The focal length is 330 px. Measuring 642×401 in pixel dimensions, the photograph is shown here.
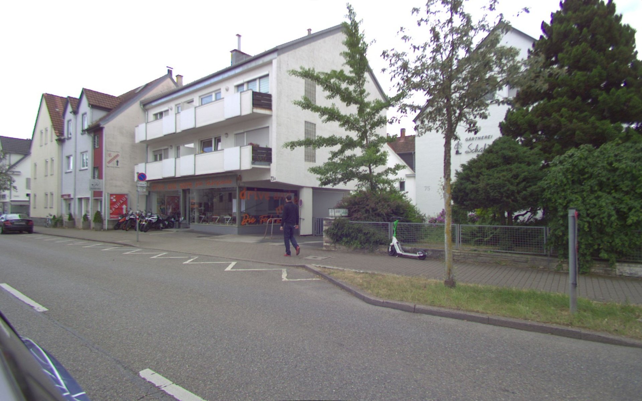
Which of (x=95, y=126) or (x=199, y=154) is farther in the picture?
(x=95, y=126)

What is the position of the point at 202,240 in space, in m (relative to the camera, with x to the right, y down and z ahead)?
(-5.33, 1.89, 15.69)

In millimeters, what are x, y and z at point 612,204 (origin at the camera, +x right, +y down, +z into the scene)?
(6141, 101, 6919)

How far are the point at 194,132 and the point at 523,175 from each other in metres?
18.7

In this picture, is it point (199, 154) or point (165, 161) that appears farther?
point (165, 161)

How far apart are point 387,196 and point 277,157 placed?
678cm

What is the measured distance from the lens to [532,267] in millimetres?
7766

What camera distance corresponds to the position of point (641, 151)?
7191 mm

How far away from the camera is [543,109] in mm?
9625

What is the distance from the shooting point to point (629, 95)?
27.5 ft

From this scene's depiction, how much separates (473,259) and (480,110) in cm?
424

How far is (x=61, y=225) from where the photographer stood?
1128 inches

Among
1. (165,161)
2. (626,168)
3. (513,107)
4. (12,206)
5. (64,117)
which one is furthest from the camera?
(12,206)

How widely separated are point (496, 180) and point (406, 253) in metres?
2.98

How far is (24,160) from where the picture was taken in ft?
139

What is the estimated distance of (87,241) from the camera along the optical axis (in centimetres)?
1784

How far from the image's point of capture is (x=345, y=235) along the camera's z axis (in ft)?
36.3

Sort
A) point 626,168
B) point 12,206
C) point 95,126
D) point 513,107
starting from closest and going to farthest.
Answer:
1. point 513,107
2. point 626,168
3. point 95,126
4. point 12,206

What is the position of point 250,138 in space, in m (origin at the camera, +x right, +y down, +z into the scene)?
(-3.60, -3.23, 18.35)

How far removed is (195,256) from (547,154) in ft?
36.2

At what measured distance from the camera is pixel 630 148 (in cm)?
738

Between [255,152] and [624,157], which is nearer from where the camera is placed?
[624,157]

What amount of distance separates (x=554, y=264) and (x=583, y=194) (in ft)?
5.33
